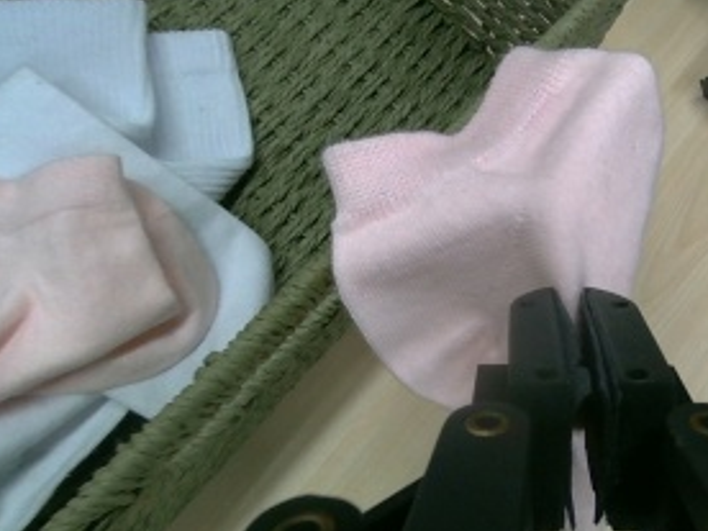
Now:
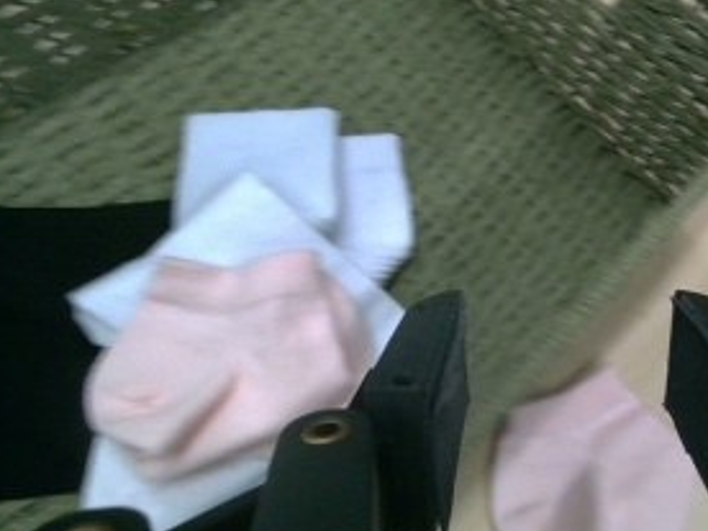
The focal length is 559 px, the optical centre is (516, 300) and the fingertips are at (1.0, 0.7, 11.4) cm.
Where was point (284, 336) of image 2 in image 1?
[83, 252]
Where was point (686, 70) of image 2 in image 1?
out of view
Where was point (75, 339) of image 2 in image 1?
out of view
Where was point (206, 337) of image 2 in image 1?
out of view
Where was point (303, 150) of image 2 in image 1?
[102, 44]
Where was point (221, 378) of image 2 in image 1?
[8, 304]
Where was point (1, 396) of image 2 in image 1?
out of view
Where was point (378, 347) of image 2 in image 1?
[223, 268]
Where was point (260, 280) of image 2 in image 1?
[46, 191]
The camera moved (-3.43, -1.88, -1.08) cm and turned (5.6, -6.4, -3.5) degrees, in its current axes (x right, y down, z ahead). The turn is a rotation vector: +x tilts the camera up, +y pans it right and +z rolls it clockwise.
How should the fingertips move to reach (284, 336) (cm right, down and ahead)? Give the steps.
Same point in image 1: (83, 252)
Lens distortion: small
Corrected for the turn = (83, 252) rotated by (-5.6, 6.4, 3.5) degrees = (179, 286)
Shift in x = 179 - 284 = -105 px
Pixels from centre = 179 - 516 = -337 px
Depth = (focal length * move right - pixels from centre * move ahead) / shift = (559 * (-3.43) - (-337) * (-1.08)) / (-105) = (-1917.37 - 363.96) / (-105) = -2281.33 / (-105) = 21.7 cm
Right of the camera = (x - centre x) * depth / focal length = (284 - 516) * 21.7 / 559 = -9.0 cm
Down from the camera = (y - centre y) * depth / focal length = (336 - 300) * 21.7 / 559 = 1.4 cm
From the fingertips = (right, down, depth) - fingertips = (-9.0, 1.4, 21.7) - (1.0, 0.7, 11.4) = (-10.0, 0.7, 10.3) cm
Between the fingers? no
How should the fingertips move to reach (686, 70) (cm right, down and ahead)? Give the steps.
Same point in image 1: out of view, so can't triangulate
Estimated depth: about 24.8 cm
Right of the camera = (x - centre x) * depth / focal length = (686 - 516) * 24.8 / 559 = 7.5 cm
Down from the camera = (y - centre y) * depth / focal length = (70 - 300) * 24.8 / 559 = -10.2 cm
From the fingertips = (right, down, depth) - fingertips = (7.5, -10.2, 24.8) - (1.0, 0.7, 11.4) = (6.5, -10.9, 13.4) cm
Between the fingers? no
